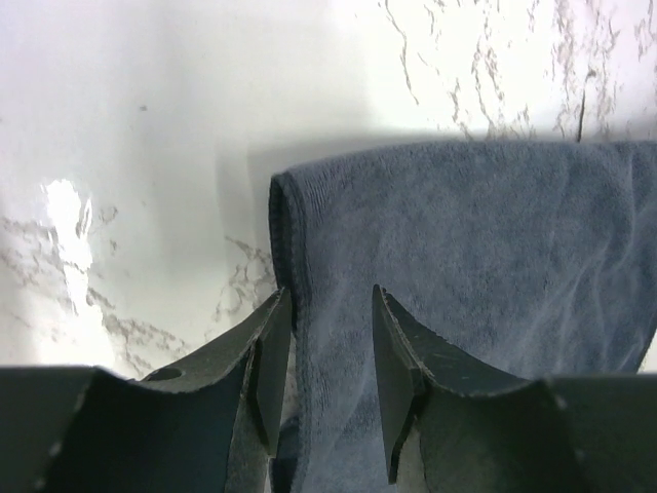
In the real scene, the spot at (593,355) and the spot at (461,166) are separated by 194 mm, point to point.
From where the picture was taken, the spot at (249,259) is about 168 mm away.
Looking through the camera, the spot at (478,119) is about 195 mm away.
